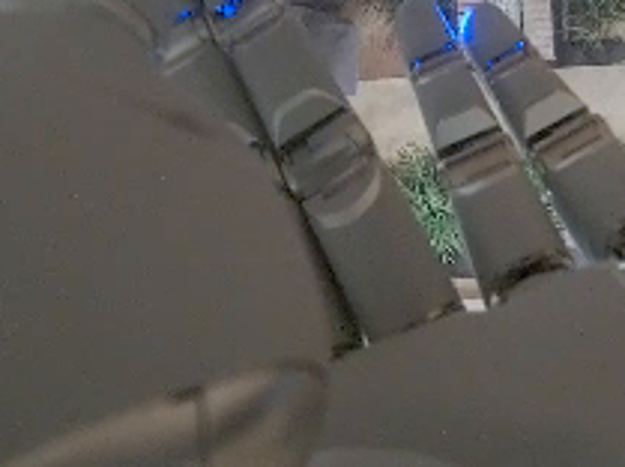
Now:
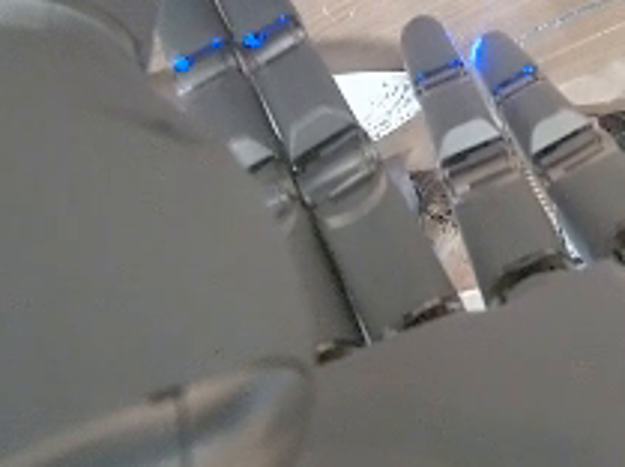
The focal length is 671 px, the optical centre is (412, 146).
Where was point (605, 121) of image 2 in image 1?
out of view
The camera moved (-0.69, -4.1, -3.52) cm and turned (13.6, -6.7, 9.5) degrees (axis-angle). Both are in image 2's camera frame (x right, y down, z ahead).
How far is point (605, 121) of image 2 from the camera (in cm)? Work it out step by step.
Same point in image 1: out of view, so can't triangulate
Depth ≈ 64.3 cm
